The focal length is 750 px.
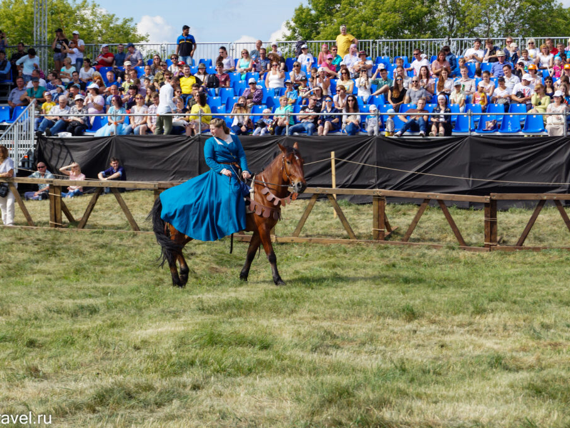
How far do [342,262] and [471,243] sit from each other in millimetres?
3337

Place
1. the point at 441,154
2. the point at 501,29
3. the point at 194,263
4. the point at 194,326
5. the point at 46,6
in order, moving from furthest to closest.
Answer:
1. the point at 501,29
2. the point at 46,6
3. the point at 441,154
4. the point at 194,263
5. the point at 194,326

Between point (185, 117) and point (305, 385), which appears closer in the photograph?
point (305, 385)

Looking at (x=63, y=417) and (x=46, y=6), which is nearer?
(x=63, y=417)

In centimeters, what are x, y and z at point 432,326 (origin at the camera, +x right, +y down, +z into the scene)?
(171, 129, 859)

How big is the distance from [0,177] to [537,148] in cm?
1278

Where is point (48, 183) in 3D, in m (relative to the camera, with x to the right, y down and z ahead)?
(-5.41, -0.70, 17.10)

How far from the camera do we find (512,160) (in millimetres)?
18322

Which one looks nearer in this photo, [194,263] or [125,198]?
[194,263]

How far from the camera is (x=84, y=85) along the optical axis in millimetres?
25662

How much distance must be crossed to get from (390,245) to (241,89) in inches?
407

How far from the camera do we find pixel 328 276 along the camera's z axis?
40.2 ft

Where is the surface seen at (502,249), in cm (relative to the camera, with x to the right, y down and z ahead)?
(432, 70, 1476)

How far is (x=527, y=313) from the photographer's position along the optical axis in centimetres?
914

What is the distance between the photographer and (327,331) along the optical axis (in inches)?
322

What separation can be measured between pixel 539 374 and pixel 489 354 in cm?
83

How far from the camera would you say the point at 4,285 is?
11840mm

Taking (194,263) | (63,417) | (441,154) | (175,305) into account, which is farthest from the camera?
(441,154)

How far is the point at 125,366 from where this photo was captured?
22.4 feet

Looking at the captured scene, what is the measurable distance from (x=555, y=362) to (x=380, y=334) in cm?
193

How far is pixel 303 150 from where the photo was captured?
20043mm

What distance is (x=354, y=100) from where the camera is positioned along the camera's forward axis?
20014mm

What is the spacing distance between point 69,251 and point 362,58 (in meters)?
12.0
